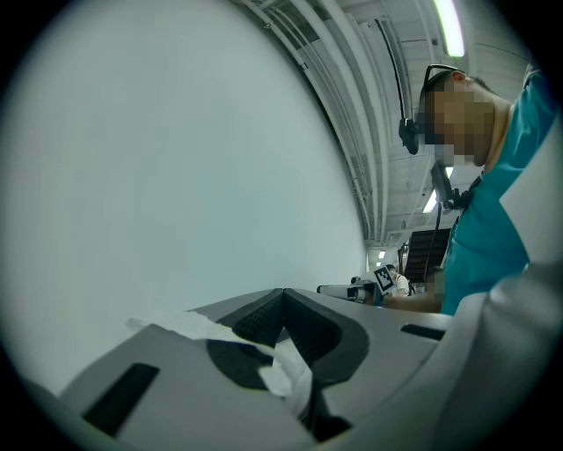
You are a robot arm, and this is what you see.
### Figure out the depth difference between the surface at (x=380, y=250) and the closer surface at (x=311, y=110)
About 3443 mm.

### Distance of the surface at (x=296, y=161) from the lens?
The camera is 485 mm from the surface at (x=296, y=161).

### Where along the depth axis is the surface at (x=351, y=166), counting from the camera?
1356 mm or so.

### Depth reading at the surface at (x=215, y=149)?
Approximately 223 mm.

